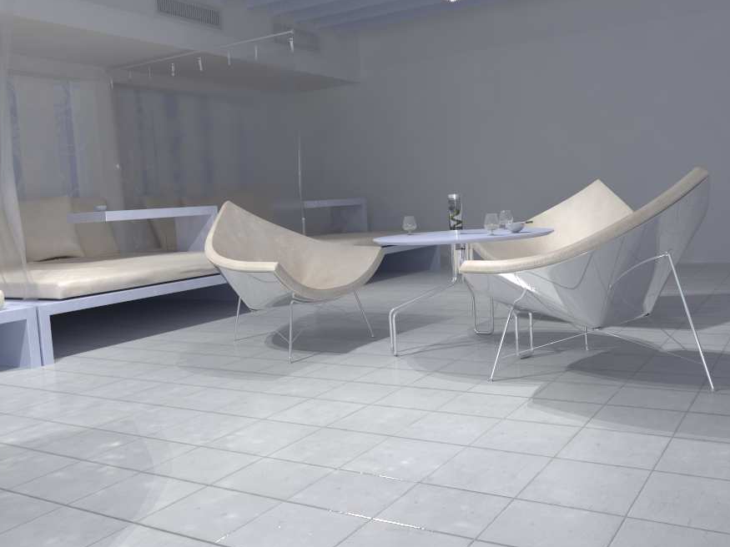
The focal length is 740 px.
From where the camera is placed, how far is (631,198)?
263 inches

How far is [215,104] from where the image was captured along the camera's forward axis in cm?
583

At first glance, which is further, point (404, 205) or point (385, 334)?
point (404, 205)

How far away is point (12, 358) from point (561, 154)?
16.8 feet

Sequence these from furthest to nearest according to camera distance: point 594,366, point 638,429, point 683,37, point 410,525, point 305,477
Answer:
point 683,37 > point 594,366 > point 638,429 > point 305,477 > point 410,525

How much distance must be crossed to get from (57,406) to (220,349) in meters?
1.05

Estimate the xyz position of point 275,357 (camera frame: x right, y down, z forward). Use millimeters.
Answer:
(-423, 398, 3522)

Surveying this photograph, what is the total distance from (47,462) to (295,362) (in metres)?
1.34

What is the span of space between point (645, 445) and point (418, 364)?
128 cm

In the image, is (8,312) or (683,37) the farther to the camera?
(683,37)

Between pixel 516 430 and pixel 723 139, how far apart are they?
5031 millimetres

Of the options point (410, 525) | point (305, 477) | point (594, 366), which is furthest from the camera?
point (594, 366)

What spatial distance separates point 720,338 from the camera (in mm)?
3306

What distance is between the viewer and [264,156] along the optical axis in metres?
5.60

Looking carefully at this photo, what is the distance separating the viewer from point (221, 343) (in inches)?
156

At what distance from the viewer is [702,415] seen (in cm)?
224

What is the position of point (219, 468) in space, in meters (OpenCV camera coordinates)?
(-0.40, 0.54, 2.06)

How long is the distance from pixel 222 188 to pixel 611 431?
14.0 feet

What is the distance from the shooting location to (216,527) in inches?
66.0

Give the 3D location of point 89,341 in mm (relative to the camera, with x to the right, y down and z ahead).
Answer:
(-1596, 394, 4315)

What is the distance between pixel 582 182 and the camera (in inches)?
271

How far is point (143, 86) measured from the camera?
6.19m
